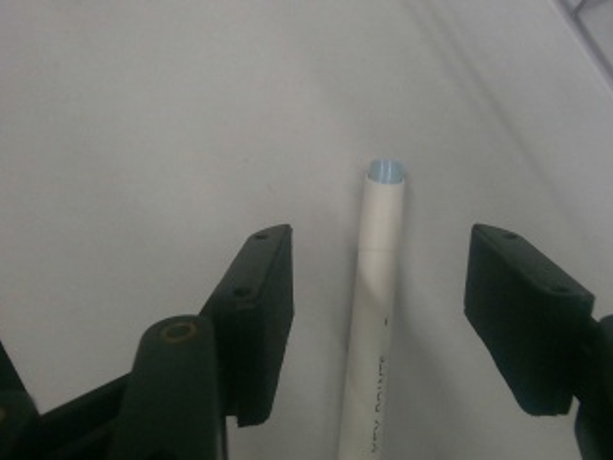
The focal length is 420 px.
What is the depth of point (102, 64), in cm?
14.5
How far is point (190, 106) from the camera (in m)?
0.143
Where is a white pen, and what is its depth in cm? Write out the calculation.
Location: (376, 288)
Edge pixels: (352, 309), (390, 312)
Apparent span = sqrt((390 - 352)^2 + (312 - 309)^2) = 38 px
Real span: about 1.2 cm
Distance = focal length * real span / apparent span = 420 * 1.2 / 38 = 13.3 cm
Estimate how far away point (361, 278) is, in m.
0.132
